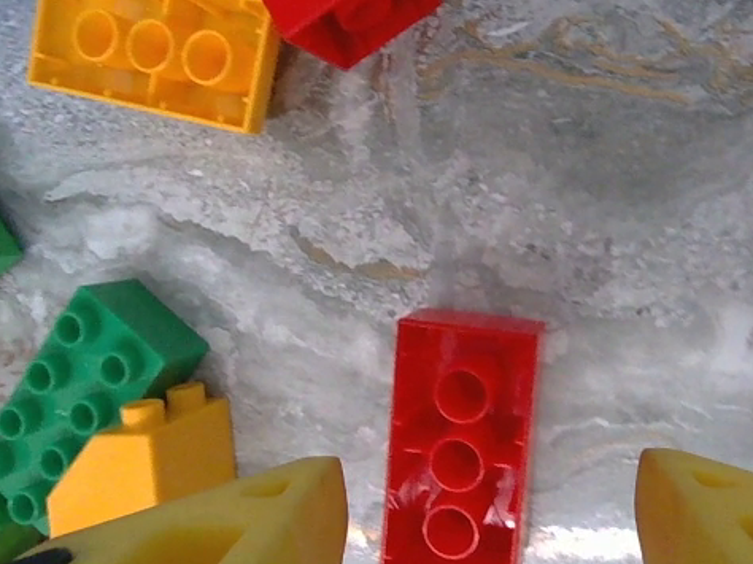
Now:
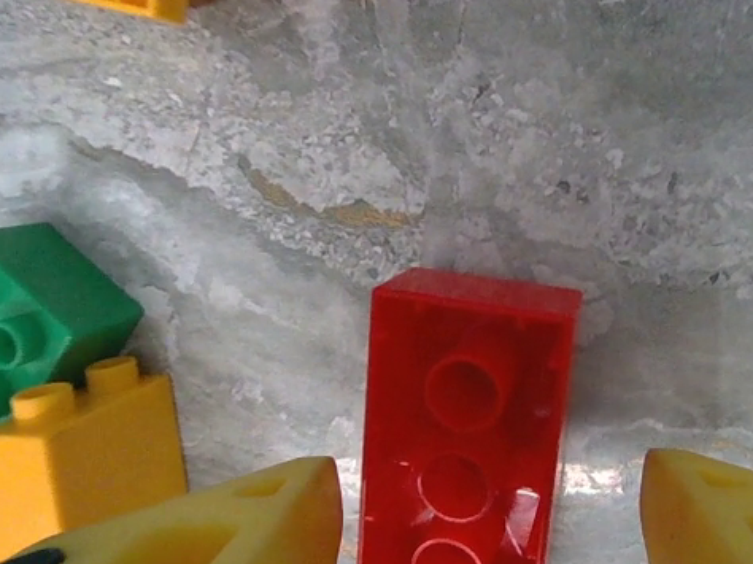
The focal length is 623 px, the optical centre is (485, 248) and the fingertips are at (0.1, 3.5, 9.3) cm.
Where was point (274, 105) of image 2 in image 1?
[319, 190]
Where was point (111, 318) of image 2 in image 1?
[185, 352]
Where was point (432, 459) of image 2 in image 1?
[439, 444]
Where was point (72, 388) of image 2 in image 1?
[162, 402]
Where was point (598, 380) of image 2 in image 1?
[559, 389]
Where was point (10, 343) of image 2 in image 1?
[119, 368]
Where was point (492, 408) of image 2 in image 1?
[483, 406]
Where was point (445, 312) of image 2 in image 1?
[450, 335]
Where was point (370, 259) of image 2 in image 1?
[390, 303]
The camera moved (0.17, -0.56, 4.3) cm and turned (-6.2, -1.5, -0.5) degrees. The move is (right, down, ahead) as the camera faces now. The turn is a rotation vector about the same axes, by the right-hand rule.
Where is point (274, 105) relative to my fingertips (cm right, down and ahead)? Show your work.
Same point in image 1: (319, 190)
Lens distortion: small
Without the rotation = (319, 190) rotated by (6.2, 1.5, 0.5) degrees = (335, 120)
Parallax in x = 335 - 274 = 61 px
Pixels from centre = 335 - 485 = -150 px
Depth = (focal length * move right - pixels from centre * move ahead) / parallax = (623 * 0.17 - (-150) * 4.3) / 61 = (105.91 - (-645)) / 61 = 750.91 / 61 = 12.3 cm
Right of the camera = (x - centre x) * depth / focal length = (274 - 485) * 12.3 / 623 = -4.2 cm
Down from the camera = (y - centre y) * depth / focal length = (105 - 248) * 12.3 / 623 = -2.8 cm
Offset = (right, down, depth) - fingertips = (-4.2, -2.8, 12.3) - (0.1, 3.5, 9.3) = (-4.3, -6.3, 3.0) cm
Between the fingers? no
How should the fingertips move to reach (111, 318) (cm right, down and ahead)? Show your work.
Same point in image 1: (185, 352)
Lens distortion: small
Without the rotation = (185, 352) rotated by (6.2, 1.5, 0.5) degrees = (208, 280)
Parallax in x = 208 - 111 = 97 px
Pixels from centre = 208 - 485 = -277 px
Depth = (focal length * move right - pixels from centre * move ahead) / parallax = (623 * 0.17 - (-277) * 4.3) / 97 = (105.91 - (-1191.1)) / 97 = 1297.01 / 97 = 13.4 cm
Right of the camera = (x - centre x) * depth / focal length = (111 - 485) * 13.4 / 623 = -8.0 cm
Down from the camera = (y - centre y) * depth / focal length = (318 - 248) * 13.4 / 623 = 1.5 cm
Offset = (right, down, depth) - fingertips = (-8.0, 1.5, 13.4) - (0.1, 3.5, 9.3) = (-8.1, -2.0, 4.1) cm
Between the fingers? no
